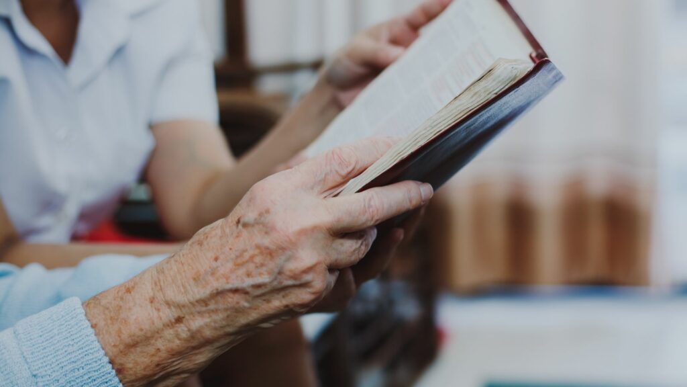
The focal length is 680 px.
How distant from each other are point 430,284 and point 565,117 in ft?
1.83

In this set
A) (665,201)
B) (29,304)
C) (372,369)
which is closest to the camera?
(29,304)

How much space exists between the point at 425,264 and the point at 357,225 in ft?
4.14

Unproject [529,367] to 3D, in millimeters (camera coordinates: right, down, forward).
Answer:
(427, 401, 1569)

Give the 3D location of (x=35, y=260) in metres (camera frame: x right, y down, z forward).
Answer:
(-0.31, 0.07, 0.70)

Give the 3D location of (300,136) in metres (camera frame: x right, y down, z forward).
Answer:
(-0.05, -0.07, 0.80)

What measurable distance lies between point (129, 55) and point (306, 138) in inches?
10.2

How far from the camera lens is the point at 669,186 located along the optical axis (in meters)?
1.83

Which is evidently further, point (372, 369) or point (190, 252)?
point (372, 369)

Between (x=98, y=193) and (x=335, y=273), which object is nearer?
(x=335, y=273)

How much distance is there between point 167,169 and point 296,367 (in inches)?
13.7

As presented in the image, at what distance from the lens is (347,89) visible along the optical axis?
0.79 metres

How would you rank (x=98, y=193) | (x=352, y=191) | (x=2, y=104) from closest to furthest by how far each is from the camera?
(x=352, y=191)
(x=2, y=104)
(x=98, y=193)

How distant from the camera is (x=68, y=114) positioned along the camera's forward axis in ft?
2.64

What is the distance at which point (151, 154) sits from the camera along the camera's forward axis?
938mm

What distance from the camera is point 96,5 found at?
825mm

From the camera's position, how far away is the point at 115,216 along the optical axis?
1282 mm

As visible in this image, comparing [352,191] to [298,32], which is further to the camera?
[298,32]

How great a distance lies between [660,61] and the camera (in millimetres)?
1690

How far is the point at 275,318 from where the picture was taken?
466mm

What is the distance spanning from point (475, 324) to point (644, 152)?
0.62 metres

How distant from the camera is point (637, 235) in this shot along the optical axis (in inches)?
69.2

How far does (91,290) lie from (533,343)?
1361mm
